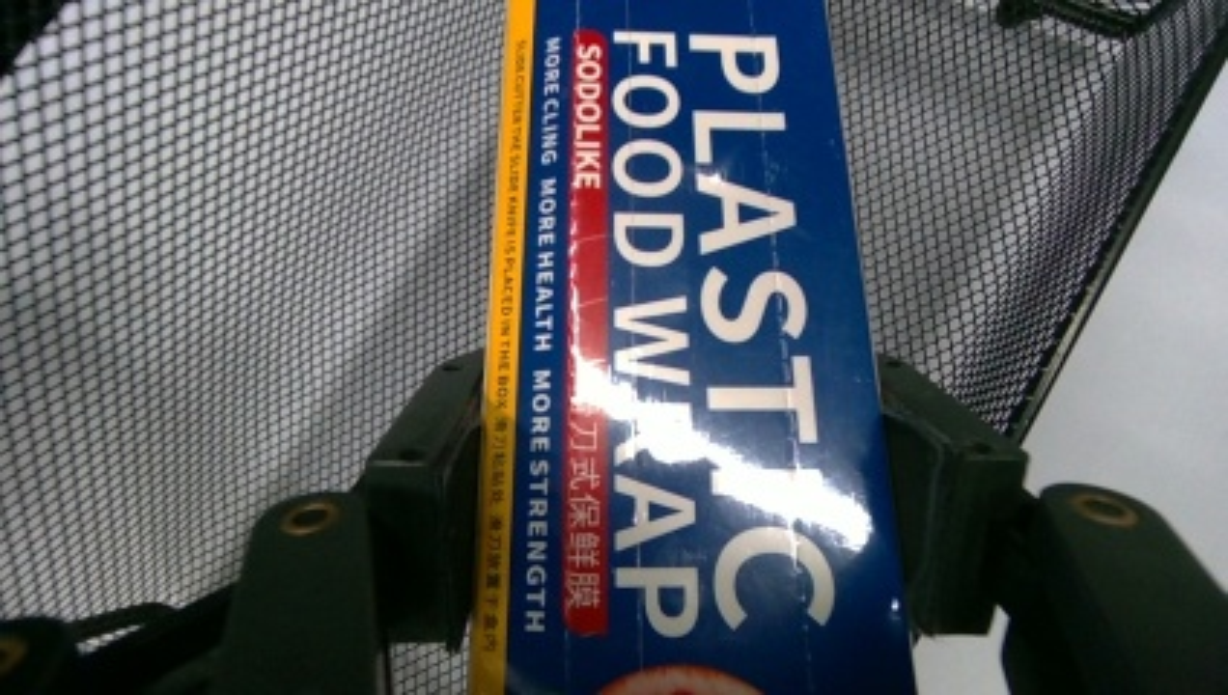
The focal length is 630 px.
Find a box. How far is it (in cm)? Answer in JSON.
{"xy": [687, 557], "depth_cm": 7.2}
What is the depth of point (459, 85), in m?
0.223
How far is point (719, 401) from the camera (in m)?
0.077
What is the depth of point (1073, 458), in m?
0.173
